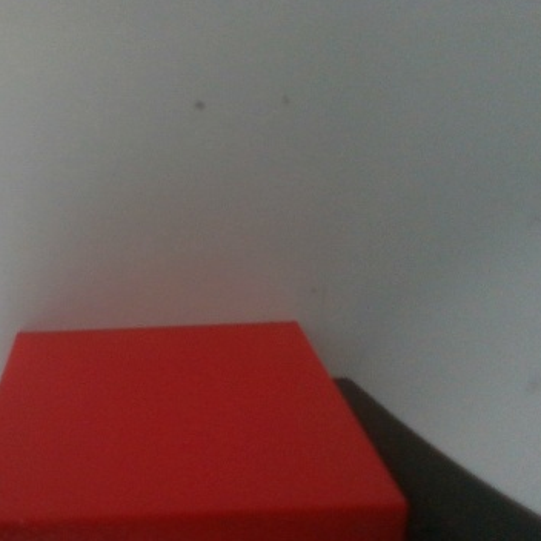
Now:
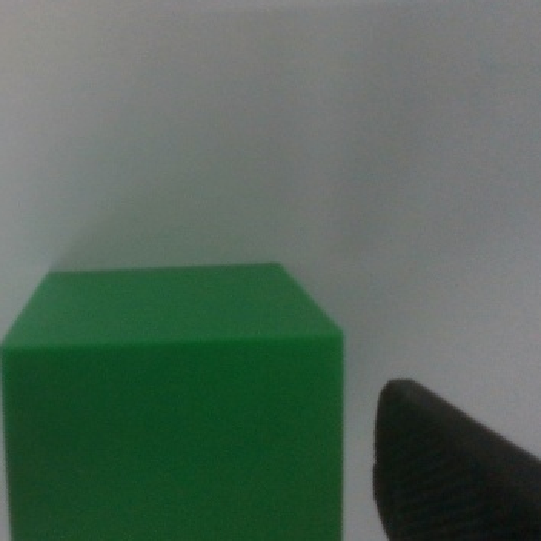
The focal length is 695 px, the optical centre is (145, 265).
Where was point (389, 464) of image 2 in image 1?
on the gripper
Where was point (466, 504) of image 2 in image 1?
on the gripper
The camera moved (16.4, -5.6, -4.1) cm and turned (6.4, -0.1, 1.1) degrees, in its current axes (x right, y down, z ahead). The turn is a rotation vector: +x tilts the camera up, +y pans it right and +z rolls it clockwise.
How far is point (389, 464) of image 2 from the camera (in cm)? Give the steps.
Match in image 1: it moves with the camera, so can't triangulate
Depth by eye ≈ 11.2 cm
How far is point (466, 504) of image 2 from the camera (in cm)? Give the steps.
Match in image 1: it moves with the camera, so can't triangulate
Depth by eye ≈ 8.9 cm
